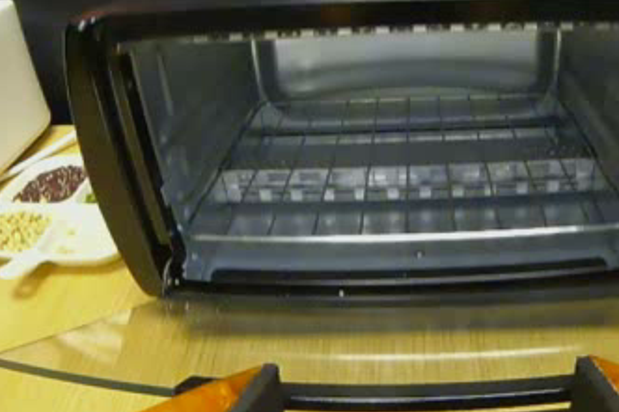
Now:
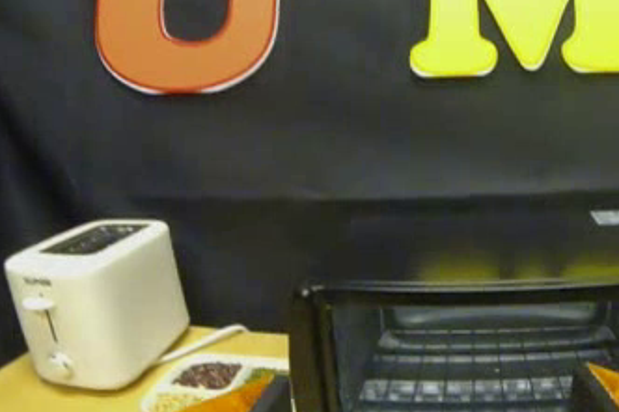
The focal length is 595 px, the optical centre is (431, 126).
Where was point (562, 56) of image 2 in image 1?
out of view
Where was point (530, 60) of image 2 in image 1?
out of view
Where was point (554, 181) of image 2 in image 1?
out of view
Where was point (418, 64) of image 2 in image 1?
out of view
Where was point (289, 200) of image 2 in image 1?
out of view
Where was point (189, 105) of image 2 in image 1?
out of view
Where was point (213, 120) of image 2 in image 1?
out of view
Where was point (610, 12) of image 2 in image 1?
out of view
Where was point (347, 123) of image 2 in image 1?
out of view
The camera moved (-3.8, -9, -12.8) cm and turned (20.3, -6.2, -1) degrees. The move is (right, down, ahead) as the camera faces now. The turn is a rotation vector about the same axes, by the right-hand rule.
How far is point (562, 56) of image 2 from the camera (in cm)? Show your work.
In image 1: out of view, so can't triangulate
Depth by eye ≈ 74.4 cm
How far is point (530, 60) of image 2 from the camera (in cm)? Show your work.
In image 1: out of view, so can't triangulate
Depth by eye ≈ 74.3 cm
